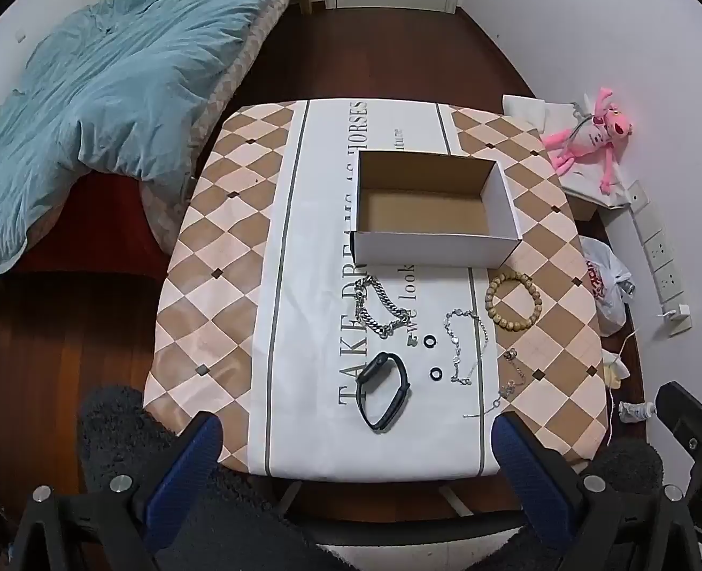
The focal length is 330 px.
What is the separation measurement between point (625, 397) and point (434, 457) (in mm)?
805

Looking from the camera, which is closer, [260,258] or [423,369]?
[423,369]

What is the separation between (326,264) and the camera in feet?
1.262

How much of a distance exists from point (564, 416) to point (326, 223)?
375 mm

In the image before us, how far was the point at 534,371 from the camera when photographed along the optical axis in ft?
1.065

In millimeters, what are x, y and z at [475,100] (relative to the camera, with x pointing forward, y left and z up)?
(1225, -545, 841)

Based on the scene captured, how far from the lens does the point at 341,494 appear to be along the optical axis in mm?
633

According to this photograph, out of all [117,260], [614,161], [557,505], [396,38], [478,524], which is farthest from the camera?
[396,38]

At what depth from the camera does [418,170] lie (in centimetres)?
39.1

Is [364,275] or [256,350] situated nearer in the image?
[256,350]

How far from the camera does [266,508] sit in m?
0.267

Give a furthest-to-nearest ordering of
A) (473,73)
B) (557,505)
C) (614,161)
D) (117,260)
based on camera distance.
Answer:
(473,73), (614,161), (117,260), (557,505)

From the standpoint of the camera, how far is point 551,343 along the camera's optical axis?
13.24 inches

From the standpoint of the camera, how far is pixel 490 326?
34.9 cm

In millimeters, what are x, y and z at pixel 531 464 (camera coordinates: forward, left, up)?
(74, -52, -50)

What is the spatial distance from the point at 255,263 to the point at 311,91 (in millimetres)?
1182

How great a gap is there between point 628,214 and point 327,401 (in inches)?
39.18

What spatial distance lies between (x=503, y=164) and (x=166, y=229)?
0.583 metres

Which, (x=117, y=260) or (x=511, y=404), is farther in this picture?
(x=117, y=260)

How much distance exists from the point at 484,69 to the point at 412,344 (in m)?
1.710

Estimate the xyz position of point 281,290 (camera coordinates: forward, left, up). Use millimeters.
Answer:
(372, 80, -5)

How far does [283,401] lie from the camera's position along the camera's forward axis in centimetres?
32.0

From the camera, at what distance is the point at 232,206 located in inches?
16.68
